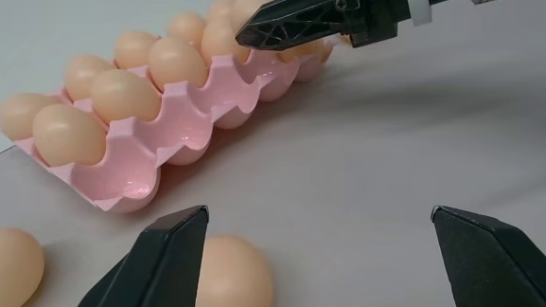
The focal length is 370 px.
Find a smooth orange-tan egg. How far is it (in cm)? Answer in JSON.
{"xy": [18, 109], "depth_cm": 23.6}
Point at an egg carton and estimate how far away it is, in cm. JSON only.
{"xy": [121, 184], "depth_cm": 22.5}
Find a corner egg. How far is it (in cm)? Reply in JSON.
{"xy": [69, 136], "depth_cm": 22.0}
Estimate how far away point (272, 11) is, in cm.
21.8
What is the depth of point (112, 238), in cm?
21.4
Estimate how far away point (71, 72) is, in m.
0.263
